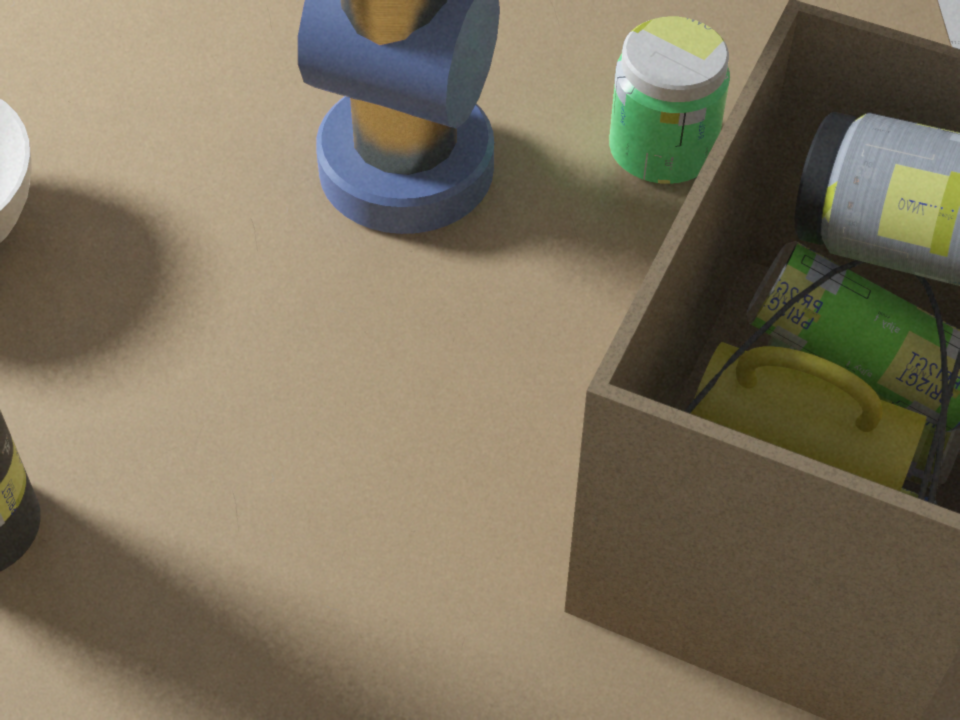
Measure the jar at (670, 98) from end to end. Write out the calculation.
Actual size: about 11.1 cm
Edges: (662, 182), (678, 17)
Size in pixels = sqrt((678 - 662)^2 + (182 - 17)^2) = 166 px
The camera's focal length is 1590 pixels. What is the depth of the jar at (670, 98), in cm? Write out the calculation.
Distance = focal length * actual size / size in pixels = 1590 * 11.1 / 166 = 106.3 cm
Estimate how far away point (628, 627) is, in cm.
89.7
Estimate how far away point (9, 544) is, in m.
0.92
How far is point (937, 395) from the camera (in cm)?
87.1
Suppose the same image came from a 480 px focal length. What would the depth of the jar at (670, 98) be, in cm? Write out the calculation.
Distance = focal length * actual size / size in pixels = 480 * 11.1 / 166 = 32.1 cm
